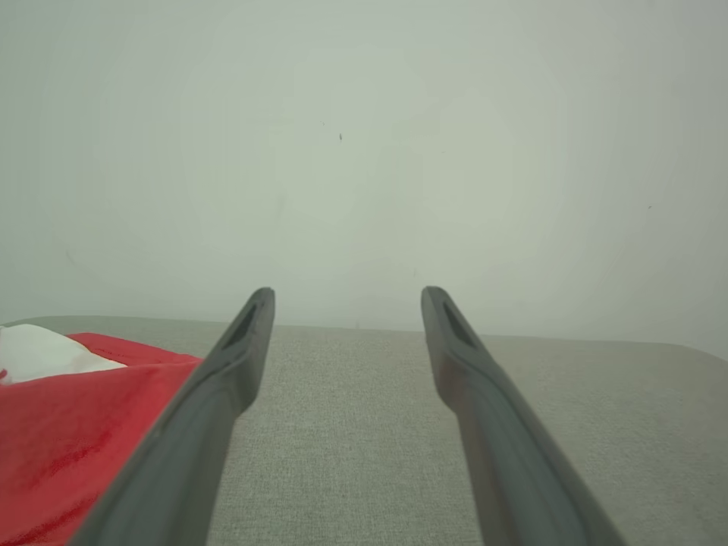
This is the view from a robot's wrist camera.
Input: Checking: how far is the spot at pixel (550,120) from my camera right now? Measure in m. Roughly is fine. Reply in plain English.
Output: 0.61 m or so.
Input: Tell me how far into the scene the spot at pixel (73,496) sits, measured from the camera. Measure in m. Roughly is fine. Reply in plain English.
Output: I'd say 0.20 m.
Input: Does the spot at pixel (367,340) or the spot at pixel (498,133) sit farther from the camera? Reply in plain English.
Output: The spot at pixel (498,133) is farther.
Input: How far does the spot at pixel (16,410) lie from the point of view of this shot? Measure in m. Roughly is fine. Reply in plain English.
Output: Roughly 0.19 m.
Input: Work out how far the spot at pixel (83,221) is from the camera's viewpoint. Measure in m. Roughly is fine. Reply in plain English.
Output: Estimated at 0.55 m.
Input: What's the distance from my viewpoint to the spot at pixel (620,464)? Measure in m. Roughly is fine. Reply in plain English.
Output: 0.32 m from the camera.
